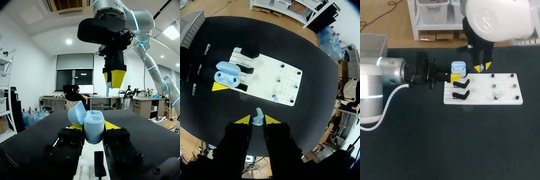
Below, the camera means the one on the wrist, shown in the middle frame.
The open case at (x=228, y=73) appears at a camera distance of 12.5 cm.
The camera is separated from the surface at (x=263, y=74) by 28.3 cm.
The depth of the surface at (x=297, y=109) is 33.7 cm.
